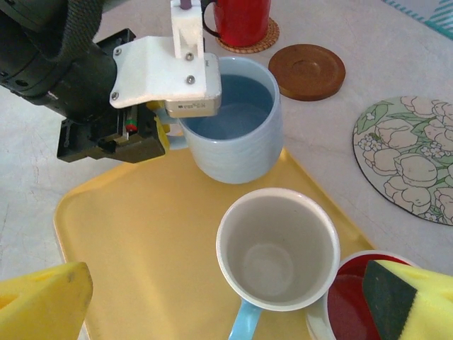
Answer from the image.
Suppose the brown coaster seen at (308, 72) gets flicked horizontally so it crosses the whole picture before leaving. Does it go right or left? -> Left.
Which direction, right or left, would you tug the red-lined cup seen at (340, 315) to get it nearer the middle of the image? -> Left.
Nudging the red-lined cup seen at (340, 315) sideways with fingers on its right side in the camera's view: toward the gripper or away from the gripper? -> Toward the gripper.
